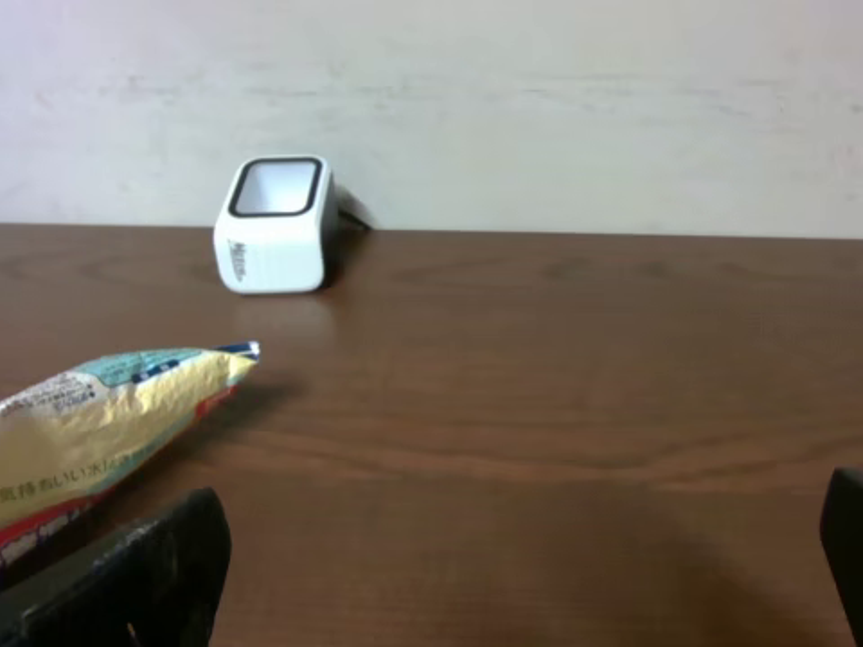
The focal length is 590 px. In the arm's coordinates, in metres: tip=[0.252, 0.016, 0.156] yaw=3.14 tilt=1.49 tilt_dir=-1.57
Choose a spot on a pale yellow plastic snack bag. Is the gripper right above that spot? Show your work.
Pale yellow plastic snack bag: at (40, 450)
Where the gripper would land: below the image
Offset right in the image ≈ -0.205 m
Offset up in the image ≈ 0.122 m
Image right, in the arm's axes = (cos(yaw), sin(yaw)) = (cos(3.14), sin(3.14)) = (-1.000, 0.002)
Image up, in the arm's axes = (-sin(yaw), cos(yaw)) = (-0.002, -1.000)
Move = offset right × image right + offset up × image up = -0.205 × (-1.000, 0.002) + 0.122 × (-0.002, -1.000) = (0.205, -0.122) m
Goal = tip + move = (0.252, 0.016) + (0.205, -0.122) = (0.457, -0.106) m
Length of the move = √(0.205² + (-0.122)²) = 0.239 m
Lined up (within 0.02 m)? 0.239 ≥ 0.02, so no
